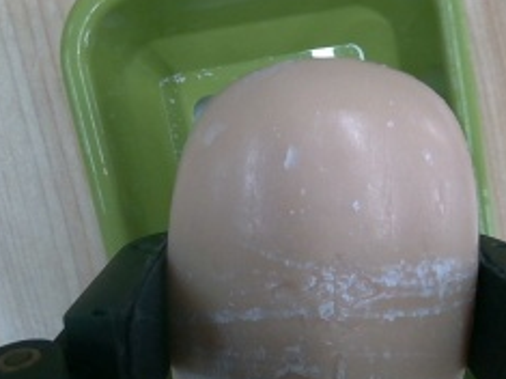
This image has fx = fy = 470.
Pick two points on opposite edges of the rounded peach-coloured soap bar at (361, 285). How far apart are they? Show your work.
Physical size ~ 5.5 cm
Edge pixels: (169, 285), (474, 285)
Size in pixels = 474 - 169 = 305 px
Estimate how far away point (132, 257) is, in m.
0.085
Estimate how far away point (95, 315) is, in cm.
6.7
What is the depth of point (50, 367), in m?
0.064
